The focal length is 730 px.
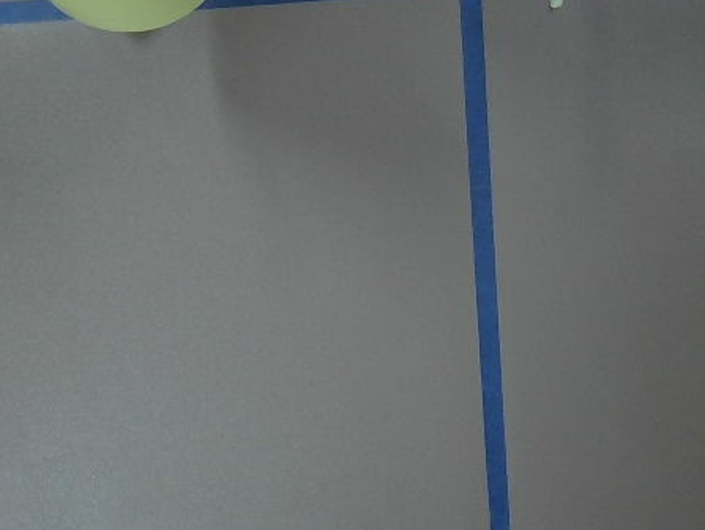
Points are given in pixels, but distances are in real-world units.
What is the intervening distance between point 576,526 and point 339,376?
0.140 metres

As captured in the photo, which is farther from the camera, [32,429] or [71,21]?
[32,429]

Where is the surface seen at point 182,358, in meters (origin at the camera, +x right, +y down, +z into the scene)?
(-0.081, 0.045, 0.353)

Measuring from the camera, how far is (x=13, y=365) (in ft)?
1.167

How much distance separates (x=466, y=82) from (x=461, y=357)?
0.129 metres

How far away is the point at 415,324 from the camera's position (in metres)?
0.349

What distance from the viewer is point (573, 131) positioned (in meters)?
0.336

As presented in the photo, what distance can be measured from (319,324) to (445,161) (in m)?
0.097

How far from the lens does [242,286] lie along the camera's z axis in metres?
0.348

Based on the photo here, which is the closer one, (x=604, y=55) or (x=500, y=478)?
(x=604, y=55)

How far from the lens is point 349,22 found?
333 millimetres

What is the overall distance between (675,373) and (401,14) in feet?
0.700

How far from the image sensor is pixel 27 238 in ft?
1.142

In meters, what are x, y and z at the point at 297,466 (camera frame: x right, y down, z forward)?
(-0.027, 0.098, 0.359)

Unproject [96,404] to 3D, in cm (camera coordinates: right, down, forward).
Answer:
(-12.3, 6.7, 35.7)

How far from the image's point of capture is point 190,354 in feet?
1.158

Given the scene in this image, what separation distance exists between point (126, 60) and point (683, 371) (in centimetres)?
29.9

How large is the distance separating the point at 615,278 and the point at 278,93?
18.0 cm

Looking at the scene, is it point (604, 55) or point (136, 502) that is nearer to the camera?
point (604, 55)

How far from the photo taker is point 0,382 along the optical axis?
357 mm

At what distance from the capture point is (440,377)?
351 mm
